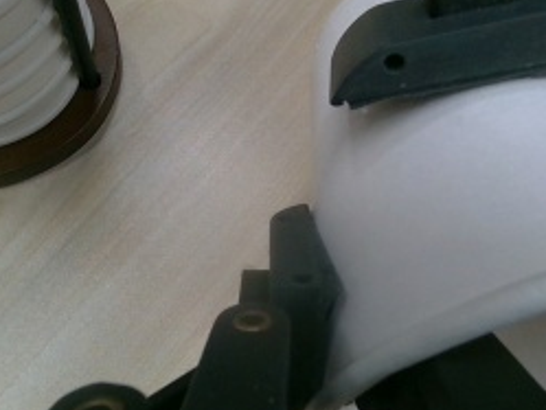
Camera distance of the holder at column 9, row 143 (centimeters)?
16
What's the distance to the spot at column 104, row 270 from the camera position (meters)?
0.17
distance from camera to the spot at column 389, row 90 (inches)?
3
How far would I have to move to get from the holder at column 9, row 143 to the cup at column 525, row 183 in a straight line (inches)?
6
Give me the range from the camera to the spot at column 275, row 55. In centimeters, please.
21
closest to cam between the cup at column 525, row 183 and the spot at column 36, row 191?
cup at column 525, row 183
